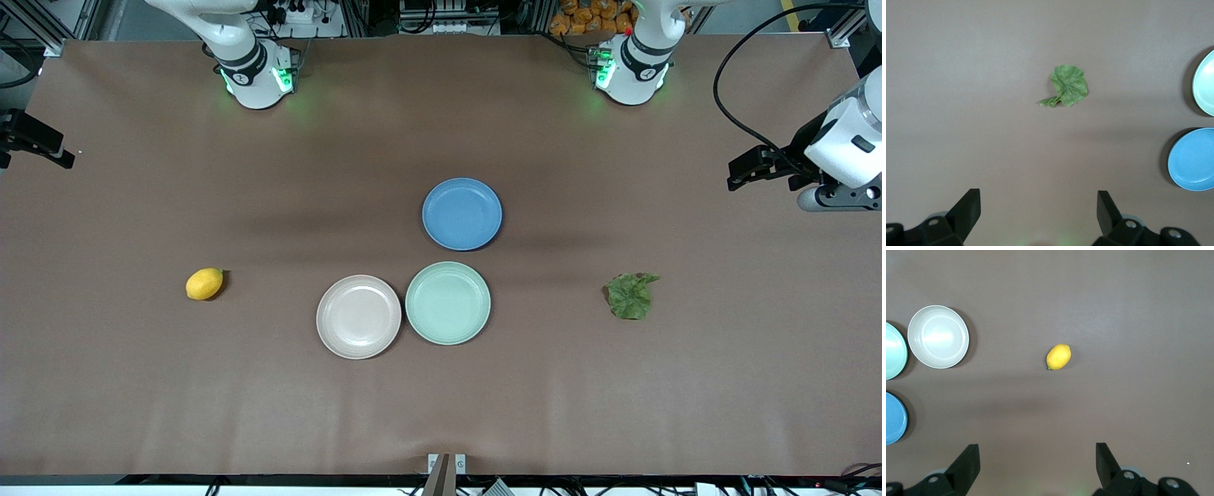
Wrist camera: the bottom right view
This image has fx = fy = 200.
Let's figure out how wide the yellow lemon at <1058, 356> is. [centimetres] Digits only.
7.3

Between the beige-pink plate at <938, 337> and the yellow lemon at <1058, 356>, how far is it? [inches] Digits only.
15.8

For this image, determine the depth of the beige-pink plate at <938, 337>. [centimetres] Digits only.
64.3

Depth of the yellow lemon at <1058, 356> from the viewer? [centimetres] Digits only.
58.6

